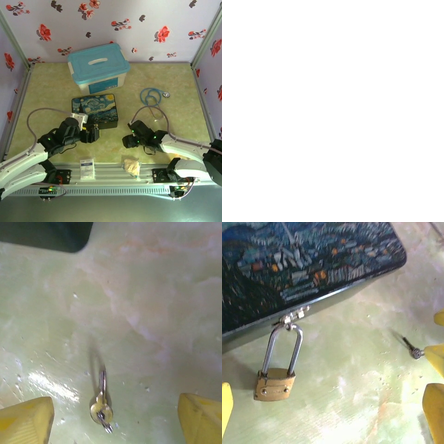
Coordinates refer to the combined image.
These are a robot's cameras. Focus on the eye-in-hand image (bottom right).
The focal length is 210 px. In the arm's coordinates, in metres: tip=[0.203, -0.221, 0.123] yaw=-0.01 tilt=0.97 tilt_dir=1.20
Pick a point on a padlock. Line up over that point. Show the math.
Padlock: pixel (275, 383)
Spot straight below the gripper: (277, 387)
Offset right in the picture: about -0.002 m
Offset up in the picture: about 0.002 m
Picture right, in the arm's axes = (cos(yaw), sin(yaw)) = (cos(-0.01), sin(-0.01)) = (1.000, -0.010)
Picture up, in the arm's axes = (-sin(yaw), cos(yaw)) = (0.010, 1.000)
Move = offset right * picture right + offset up * picture up = -0.002 * (1.000, -0.010) + 0.002 * (0.010, 1.000) = (-0.002, 0.002) m
Goal = tip + move = (0.203, -0.221) + (-0.002, 0.002) = (0.201, -0.219) m
Distance to move = sqrt((-0.002)^2 + 0.002^2) = 0.003 m
Already lined up (within 0.02 m)? 0.003 < 0.02, so yes
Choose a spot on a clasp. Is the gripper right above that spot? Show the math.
Clasp: pixel (291, 314)
Spot straight below the gripper: (277, 387)
Offset right in the picture: about -0.009 m, ignoring height (the point only appears right of the landing spot because of the viewpoint)
Offset up in the picture: about 0.040 m
Picture right, in the arm's axes = (cos(yaw), sin(yaw)) = (cos(-0.01), sin(-0.01)) = (1.000, -0.010)
Picture up, in the arm's axes = (-sin(yaw), cos(yaw)) = (0.010, 1.000)
Move = offset right * picture right + offset up * picture up = -0.009 * (1.000, -0.010) + 0.040 * (0.010, 1.000) = (-0.009, 0.040) m
Goal = tip + move = (0.203, -0.221) + (-0.009, 0.040) = (0.194, -0.181) m
Distance to move = sqrt((-0.009)^2 + 0.040^2) = 0.041 m
Lined up (within 0.02 m)? 0.041 >= 0.02, so no
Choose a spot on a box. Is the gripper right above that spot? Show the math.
Box: pixel (249, 249)
Spot straight below the gripper: (277, 387)
Offset right in the picture: about -0.041 m
Offset up in the picture: about 0.073 m
Picture right, in the arm's axes = (cos(yaw), sin(yaw)) = (cos(-0.01), sin(-0.01)) = (1.000, -0.010)
Picture up, in the arm's axes = (-sin(yaw), cos(yaw)) = (0.010, 1.000)
Move = offset right * picture right + offset up * picture up = -0.041 * (1.000, -0.010) + 0.073 * (0.010, 1.000) = (-0.040, 0.073) m
Goal = tip + move = (0.203, -0.221) + (-0.040, 0.073) = (0.163, -0.148) m
Distance to move = sqrt((-0.040)^2 + 0.073^2) = 0.083 m
Lined up (within 0.02 m)? 0.083 >= 0.02, so no
